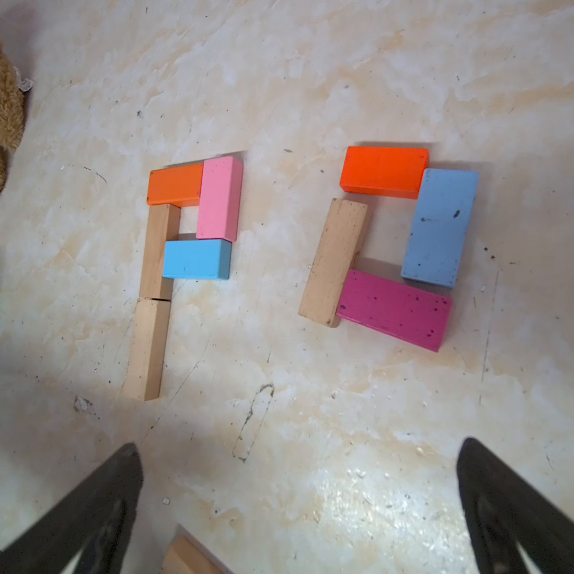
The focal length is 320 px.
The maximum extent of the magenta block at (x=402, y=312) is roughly 2.3 in.
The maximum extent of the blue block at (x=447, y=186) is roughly 2.4 in.
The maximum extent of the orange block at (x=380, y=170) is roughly 1.9 in.
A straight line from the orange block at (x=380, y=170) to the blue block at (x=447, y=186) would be 1.6 in long.
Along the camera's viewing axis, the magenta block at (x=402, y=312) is 7.1 in out.
